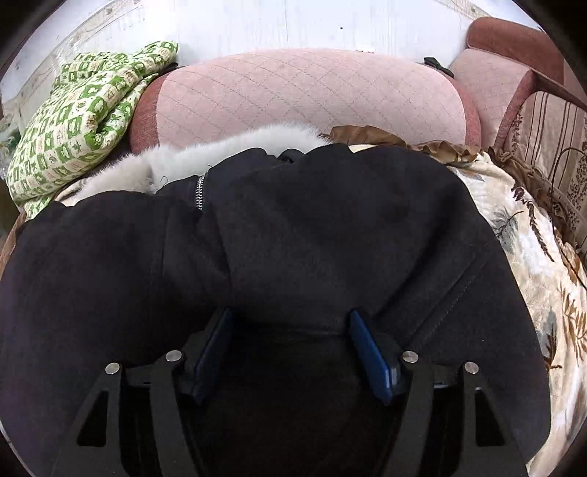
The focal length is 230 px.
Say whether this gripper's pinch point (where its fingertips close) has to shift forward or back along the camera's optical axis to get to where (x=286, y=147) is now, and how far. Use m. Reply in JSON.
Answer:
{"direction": "forward", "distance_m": 0.057}

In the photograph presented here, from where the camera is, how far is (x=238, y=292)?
111mm

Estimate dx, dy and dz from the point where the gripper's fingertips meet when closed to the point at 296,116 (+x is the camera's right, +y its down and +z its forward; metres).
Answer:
(0.009, -0.256, 0.185)

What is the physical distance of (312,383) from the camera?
0.291 feet

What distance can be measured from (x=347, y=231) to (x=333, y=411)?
91mm

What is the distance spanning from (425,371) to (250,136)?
220 mm

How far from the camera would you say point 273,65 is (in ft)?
0.956

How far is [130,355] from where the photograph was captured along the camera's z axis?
87 millimetres

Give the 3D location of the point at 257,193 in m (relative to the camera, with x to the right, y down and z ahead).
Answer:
(-0.018, -0.034, 0.124)

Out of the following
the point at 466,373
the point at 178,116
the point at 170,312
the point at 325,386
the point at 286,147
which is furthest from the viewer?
the point at 178,116

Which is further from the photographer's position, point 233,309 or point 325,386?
point 233,309

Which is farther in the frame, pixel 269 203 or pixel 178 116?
pixel 178 116

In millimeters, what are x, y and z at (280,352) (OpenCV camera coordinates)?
(-5, 48, 101)

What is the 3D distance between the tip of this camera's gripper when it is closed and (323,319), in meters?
0.026

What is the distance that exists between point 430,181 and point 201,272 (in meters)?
0.161

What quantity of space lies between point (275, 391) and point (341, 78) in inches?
16.91

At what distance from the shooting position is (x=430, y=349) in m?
0.094

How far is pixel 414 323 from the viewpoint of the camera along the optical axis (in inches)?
4.03

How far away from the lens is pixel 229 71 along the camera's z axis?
0.291 metres

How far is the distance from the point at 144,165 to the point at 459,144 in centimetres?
54.7

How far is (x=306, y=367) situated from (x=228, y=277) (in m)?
0.060

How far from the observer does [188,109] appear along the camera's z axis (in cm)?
29.9

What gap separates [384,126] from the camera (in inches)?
12.52

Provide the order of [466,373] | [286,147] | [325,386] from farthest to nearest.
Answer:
[286,147]
[325,386]
[466,373]

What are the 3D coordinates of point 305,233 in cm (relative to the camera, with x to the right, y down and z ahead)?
(0.8, -1.0, 11.6)

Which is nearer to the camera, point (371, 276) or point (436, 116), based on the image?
point (371, 276)

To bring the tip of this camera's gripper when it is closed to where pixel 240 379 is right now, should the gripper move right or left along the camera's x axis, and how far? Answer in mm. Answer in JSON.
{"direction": "left", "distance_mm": 23}
